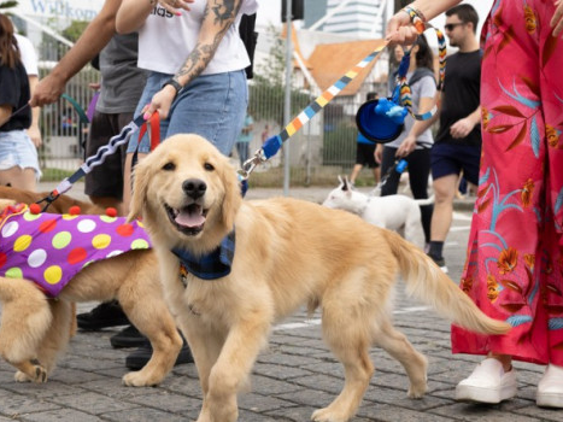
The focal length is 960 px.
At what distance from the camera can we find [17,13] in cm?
2841

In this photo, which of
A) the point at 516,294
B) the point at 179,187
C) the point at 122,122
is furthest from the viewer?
the point at 122,122

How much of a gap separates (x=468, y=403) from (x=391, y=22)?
1.53 m

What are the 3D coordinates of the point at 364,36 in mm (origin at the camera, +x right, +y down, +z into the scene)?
(3653, -7651, 42156)

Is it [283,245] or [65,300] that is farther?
[65,300]

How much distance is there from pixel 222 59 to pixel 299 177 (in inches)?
727

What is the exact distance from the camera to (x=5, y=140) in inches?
265

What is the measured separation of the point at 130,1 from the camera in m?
4.21

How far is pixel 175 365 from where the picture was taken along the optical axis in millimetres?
4613

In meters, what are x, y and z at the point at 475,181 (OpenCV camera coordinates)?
(1.65, -0.25, 8.17)

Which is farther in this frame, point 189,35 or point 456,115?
point 456,115

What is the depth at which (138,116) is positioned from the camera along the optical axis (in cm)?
430

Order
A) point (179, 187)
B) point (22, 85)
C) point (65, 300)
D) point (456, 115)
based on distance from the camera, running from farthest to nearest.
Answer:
1. point (456, 115)
2. point (22, 85)
3. point (65, 300)
4. point (179, 187)

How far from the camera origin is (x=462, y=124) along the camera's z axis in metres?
8.12

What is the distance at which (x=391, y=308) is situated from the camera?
12.1 ft

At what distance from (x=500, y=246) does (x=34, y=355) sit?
202 centimetres

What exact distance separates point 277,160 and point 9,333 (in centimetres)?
1823

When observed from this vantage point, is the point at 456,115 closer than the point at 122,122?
No

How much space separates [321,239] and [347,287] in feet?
0.73

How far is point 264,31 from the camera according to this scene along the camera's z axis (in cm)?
2784

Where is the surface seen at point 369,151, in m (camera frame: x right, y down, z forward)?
(1.74, -1.18, 18.98)

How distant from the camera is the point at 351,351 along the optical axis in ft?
11.5

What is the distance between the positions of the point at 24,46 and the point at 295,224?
15.0 ft
